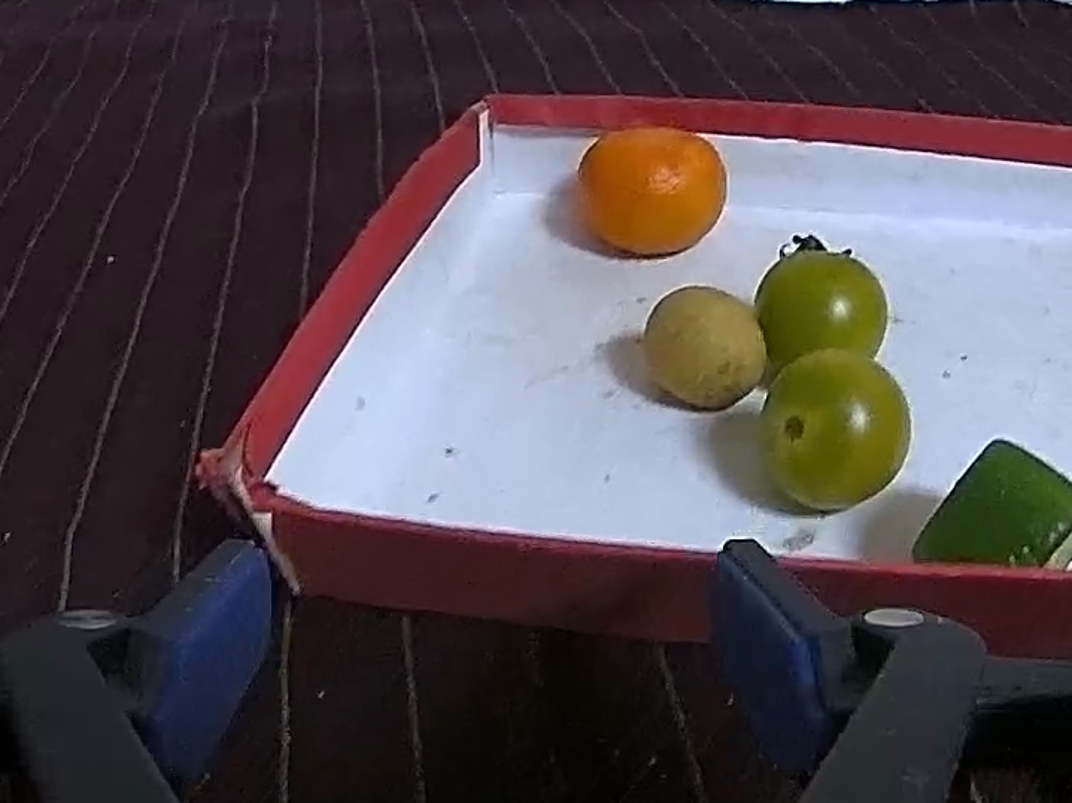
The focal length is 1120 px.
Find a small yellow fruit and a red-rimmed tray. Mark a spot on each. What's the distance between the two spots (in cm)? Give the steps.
Small yellow fruit: pixel (705, 356), depth ≈ 25.9 cm
Red-rimmed tray: pixel (456, 437), depth ≈ 26.6 cm
Gap across the image ≈ 6.2 cm
Depth gap = 26.6 − 25.9 = 0.7 cm
Total distance = √(gap across the image² + depth gap²) = √(6.2² + 0.7²) = 6.2 cm
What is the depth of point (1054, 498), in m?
0.190
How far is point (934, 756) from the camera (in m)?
0.074
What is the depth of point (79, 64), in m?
0.531
